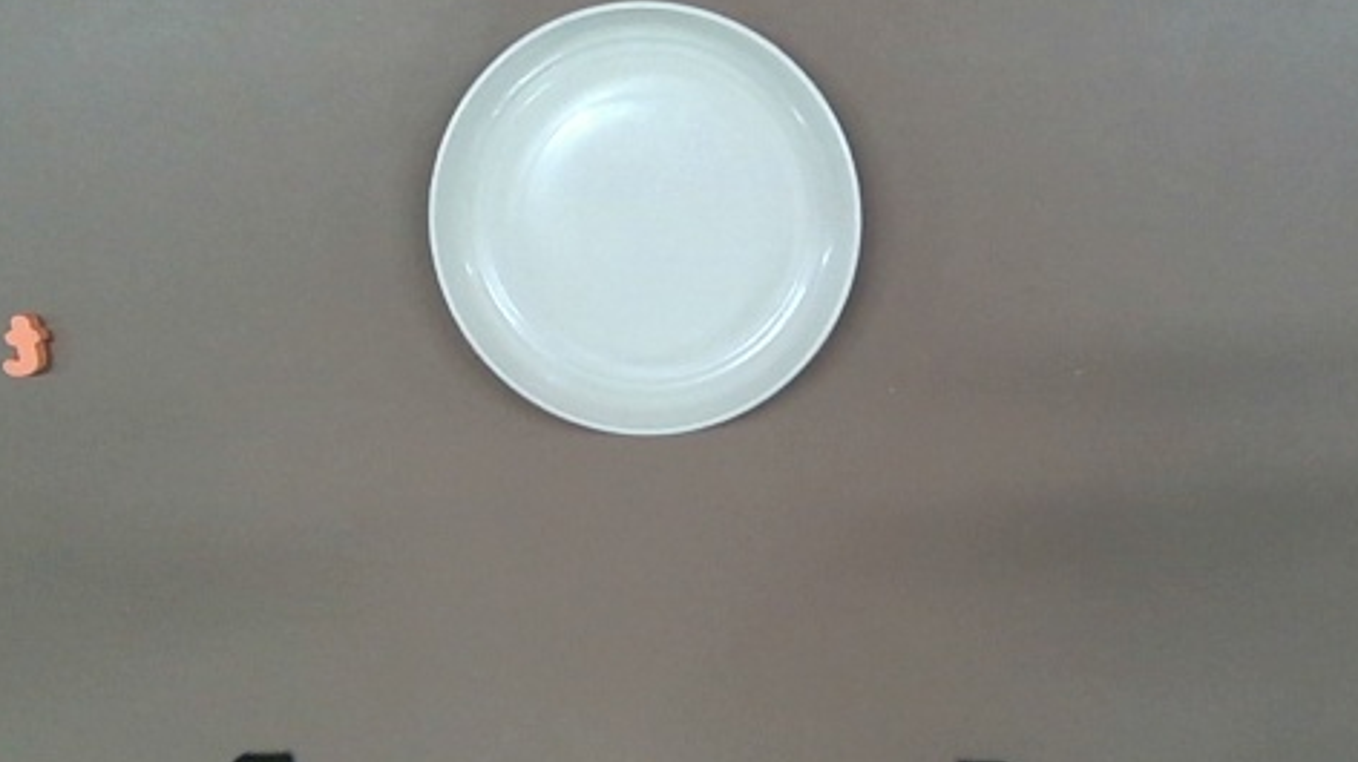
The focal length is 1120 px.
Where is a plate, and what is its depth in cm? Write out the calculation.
Pixel: (648, 202)
Edge pixels: (430, 218), (858, 218)
Apparent size = 858 − 430 = 428 px
Real size ≈ 19.8 cm
Depth = focal length × real size ÷ apparent size = 1120 × 19.8 ÷ 428 = 51.8 cm
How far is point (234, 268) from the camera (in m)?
0.541
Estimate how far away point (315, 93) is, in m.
0.522
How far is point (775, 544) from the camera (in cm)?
57.2
